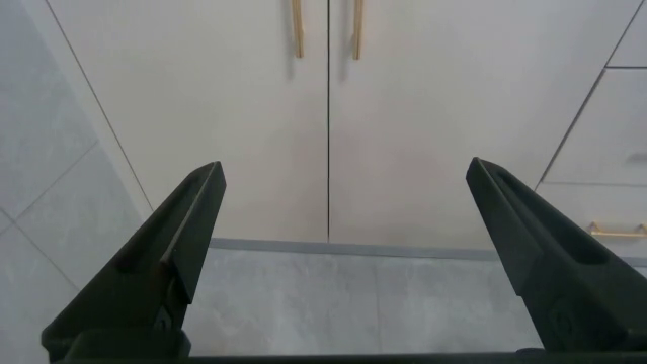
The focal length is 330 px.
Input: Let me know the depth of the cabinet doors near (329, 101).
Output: About 20.5 inches.
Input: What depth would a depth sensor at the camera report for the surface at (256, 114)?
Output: About 21.4 inches.
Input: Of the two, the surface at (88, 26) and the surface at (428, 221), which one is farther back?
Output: The surface at (428, 221).
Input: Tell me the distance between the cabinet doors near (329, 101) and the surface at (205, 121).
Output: About 8.6 inches.
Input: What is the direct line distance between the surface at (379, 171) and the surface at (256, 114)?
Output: About 9.5 inches.
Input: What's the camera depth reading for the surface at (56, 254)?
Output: About 20.8 inches.
